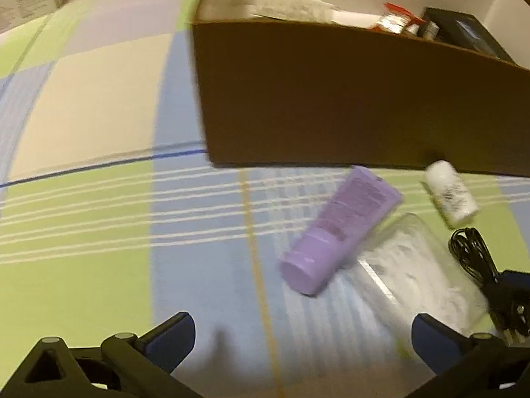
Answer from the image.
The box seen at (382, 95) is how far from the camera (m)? The camera is 0.186 m from the box seen at (382, 95).
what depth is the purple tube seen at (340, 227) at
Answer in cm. About 20.6 cm from the camera.
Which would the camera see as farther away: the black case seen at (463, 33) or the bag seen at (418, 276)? The black case is farther.
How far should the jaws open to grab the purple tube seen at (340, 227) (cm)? Just about 3.1 cm.
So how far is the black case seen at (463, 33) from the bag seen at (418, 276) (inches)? It's about 11.3 in.
